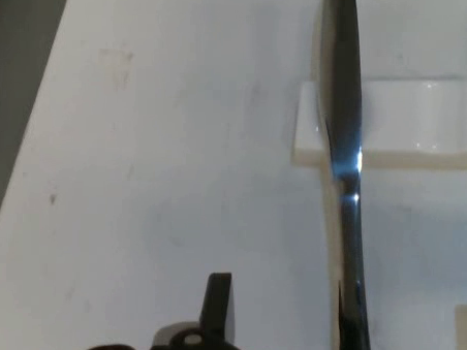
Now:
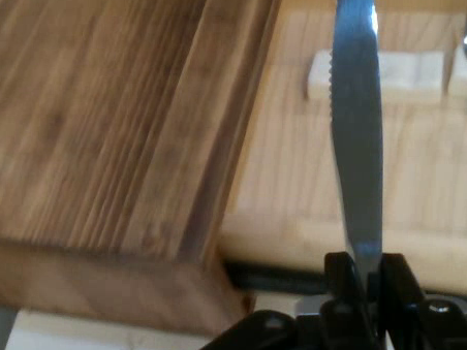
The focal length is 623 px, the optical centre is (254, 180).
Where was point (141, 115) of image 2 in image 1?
out of view
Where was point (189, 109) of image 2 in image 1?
out of view
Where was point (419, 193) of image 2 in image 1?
out of view
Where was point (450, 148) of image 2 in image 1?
out of view
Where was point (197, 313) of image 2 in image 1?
out of view
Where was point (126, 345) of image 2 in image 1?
out of view
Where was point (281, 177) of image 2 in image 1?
out of view
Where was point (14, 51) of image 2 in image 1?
out of view
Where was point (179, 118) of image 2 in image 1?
out of view
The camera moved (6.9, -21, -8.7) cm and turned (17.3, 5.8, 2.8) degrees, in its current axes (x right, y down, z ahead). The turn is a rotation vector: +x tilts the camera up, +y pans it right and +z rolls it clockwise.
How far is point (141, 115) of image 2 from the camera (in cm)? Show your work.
In image 1: out of view, so can't triangulate
Depth ≈ 40.4 cm
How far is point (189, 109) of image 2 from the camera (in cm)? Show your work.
In image 1: out of view, so can't triangulate
Depth ≈ 39.9 cm
